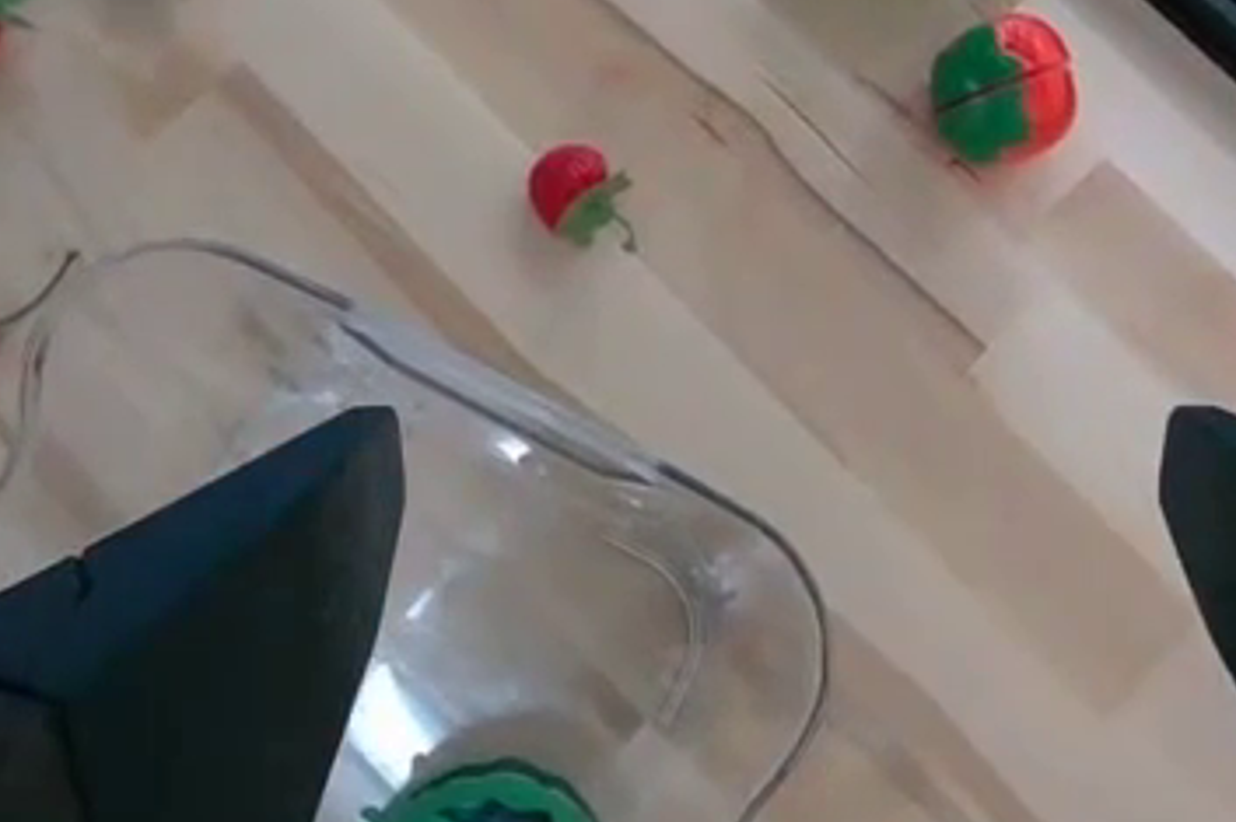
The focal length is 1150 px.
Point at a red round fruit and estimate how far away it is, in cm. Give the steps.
Location: (1006, 96)
Edges: (932, 103), (1069, 76)
Apparent size = sqrt((1069 - 932)^2 + (103 - 76)^2) = 140 px
Actual size ≈ 3.9 cm
Depth = focal length * actual size / apparent size = 1150 * 3.9 / 140 = 32.0 cm
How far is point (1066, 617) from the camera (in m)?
0.327
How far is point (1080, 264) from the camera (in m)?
0.354
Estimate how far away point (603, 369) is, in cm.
33.3
